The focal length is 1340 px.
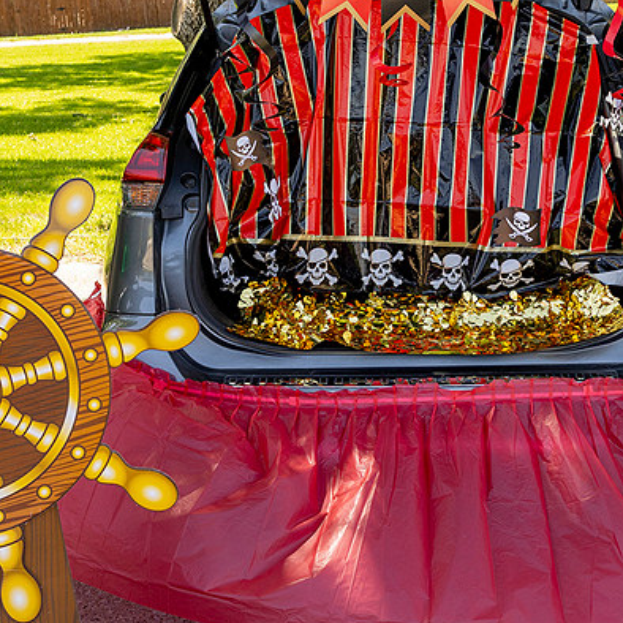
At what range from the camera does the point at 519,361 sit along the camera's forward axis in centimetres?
355

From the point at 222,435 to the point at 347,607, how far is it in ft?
1.93

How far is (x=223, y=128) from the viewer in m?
4.25

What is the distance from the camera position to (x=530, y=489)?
10.9 ft

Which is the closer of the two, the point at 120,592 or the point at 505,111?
the point at 120,592

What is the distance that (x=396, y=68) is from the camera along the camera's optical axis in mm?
4514

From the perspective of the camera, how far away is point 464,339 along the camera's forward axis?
13.2ft

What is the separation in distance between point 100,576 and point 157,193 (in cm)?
107

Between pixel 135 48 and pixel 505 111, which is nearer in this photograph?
pixel 505 111

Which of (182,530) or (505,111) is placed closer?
(182,530)

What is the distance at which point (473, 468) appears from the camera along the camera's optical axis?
3.35m

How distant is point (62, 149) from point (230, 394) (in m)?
9.48

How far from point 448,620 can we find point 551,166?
183 centimetres

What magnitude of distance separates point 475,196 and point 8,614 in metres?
2.25

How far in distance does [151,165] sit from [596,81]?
4.93 feet

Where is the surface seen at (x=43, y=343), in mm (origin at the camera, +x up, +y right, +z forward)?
(-69, -566, 2812)

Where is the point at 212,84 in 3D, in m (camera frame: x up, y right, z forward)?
(0.71, -0.31, 4.17)

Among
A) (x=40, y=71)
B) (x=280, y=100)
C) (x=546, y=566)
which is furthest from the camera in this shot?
(x=40, y=71)

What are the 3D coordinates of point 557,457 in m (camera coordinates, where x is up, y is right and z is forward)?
(-0.36, 0.61, 3.39)

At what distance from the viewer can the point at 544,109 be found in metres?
4.44

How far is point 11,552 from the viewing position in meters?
2.87

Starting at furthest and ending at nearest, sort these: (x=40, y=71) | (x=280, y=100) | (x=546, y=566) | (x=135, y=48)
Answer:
1. (x=135, y=48)
2. (x=40, y=71)
3. (x=280, y=100)
4. (x=546, y=566)

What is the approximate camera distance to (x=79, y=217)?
2.88m
